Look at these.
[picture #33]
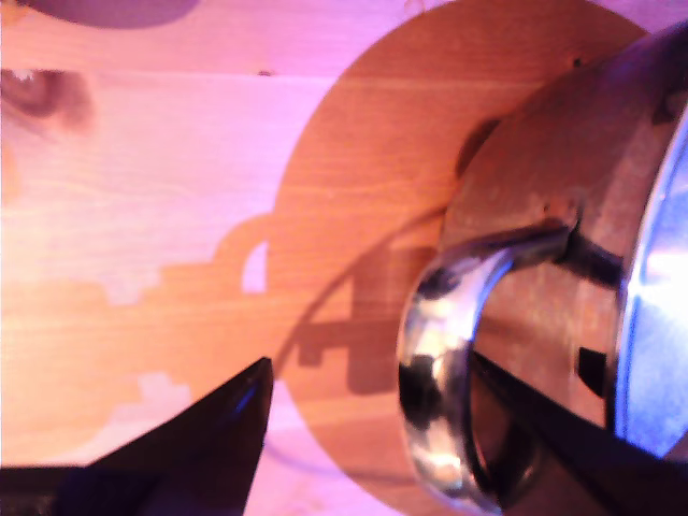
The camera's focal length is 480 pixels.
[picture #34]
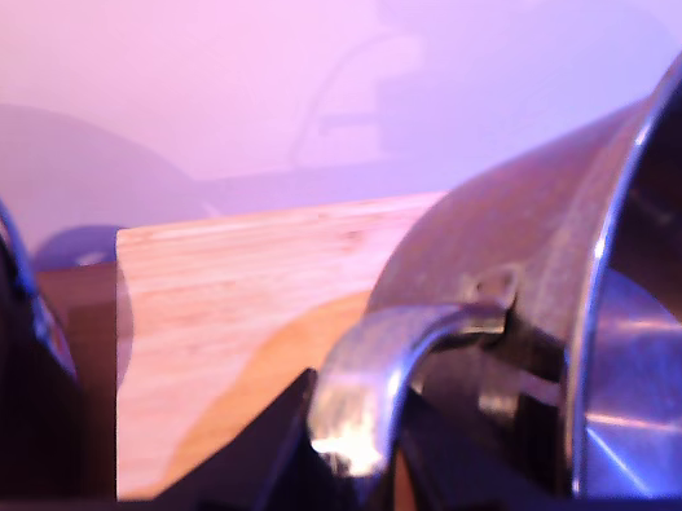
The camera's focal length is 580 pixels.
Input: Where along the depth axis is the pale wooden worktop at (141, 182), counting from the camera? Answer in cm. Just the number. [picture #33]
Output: 17.7
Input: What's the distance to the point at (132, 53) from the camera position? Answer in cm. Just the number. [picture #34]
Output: 40.2
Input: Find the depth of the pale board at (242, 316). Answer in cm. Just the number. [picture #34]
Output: 34.0
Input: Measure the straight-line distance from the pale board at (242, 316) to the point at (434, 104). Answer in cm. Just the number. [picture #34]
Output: 26.7
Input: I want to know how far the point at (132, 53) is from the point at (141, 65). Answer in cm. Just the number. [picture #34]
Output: 1.0
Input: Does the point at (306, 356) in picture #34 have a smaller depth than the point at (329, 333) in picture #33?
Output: No
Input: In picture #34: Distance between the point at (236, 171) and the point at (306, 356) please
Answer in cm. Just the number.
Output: 22.4
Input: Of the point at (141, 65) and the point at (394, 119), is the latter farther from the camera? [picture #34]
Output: Yes
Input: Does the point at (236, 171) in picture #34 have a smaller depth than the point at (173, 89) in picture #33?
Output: No
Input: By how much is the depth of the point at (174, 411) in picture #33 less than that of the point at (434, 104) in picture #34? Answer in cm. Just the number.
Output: 31.1
